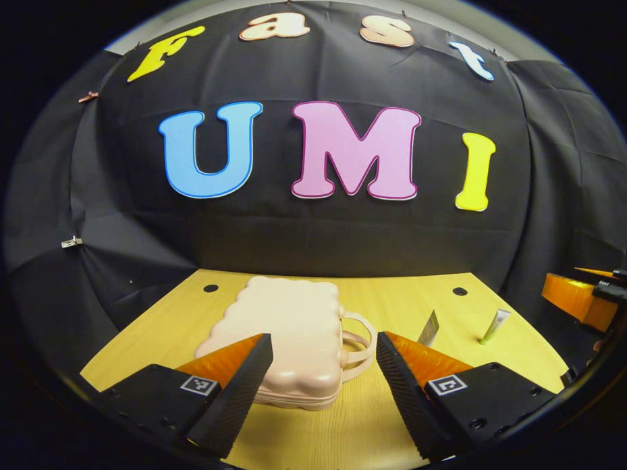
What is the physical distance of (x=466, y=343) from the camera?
0.352 meters

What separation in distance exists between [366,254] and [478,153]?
537 mm

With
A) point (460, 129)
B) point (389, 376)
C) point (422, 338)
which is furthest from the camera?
point (460, 129)

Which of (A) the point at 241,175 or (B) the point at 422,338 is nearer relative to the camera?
(B) the point at 422,338

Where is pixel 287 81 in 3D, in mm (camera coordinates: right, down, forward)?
(-79, -475, 444)

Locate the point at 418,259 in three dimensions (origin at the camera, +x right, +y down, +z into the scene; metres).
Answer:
(0.346, 0.092, 0.652)

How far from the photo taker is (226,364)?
9.2 centimetres

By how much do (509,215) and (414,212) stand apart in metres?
0.431

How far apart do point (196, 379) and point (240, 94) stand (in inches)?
26.40

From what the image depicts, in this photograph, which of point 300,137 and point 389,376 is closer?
point 389,376

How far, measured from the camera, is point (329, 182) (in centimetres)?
56.8

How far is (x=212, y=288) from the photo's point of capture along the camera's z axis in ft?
2.070

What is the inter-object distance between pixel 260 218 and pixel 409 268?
0.516m

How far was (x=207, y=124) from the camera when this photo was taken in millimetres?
490

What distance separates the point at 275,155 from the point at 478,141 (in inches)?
24.66

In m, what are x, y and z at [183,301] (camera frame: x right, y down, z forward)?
(-0.394, 0.226, 0.539)

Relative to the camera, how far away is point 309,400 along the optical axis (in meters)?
0.210

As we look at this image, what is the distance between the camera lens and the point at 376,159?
0.537 meters

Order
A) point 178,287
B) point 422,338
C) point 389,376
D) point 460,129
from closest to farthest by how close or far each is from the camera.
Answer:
point 389,376, point 422,338, point 460,129, point 178,287

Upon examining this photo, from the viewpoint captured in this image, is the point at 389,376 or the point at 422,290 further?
the point at 422,290

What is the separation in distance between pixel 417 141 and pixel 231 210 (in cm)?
58.7

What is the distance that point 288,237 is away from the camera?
650 mm

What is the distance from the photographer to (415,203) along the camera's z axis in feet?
1.894
